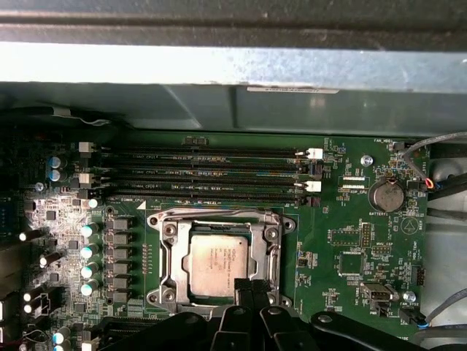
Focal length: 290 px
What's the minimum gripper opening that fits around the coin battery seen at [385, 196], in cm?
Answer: 2.3 cm
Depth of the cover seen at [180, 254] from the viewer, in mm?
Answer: 197 mm
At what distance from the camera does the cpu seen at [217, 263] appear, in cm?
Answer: 19.6 cm
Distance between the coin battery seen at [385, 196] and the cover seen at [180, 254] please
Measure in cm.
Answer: 14.4 cm
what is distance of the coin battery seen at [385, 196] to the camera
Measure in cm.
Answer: 19.3 cm
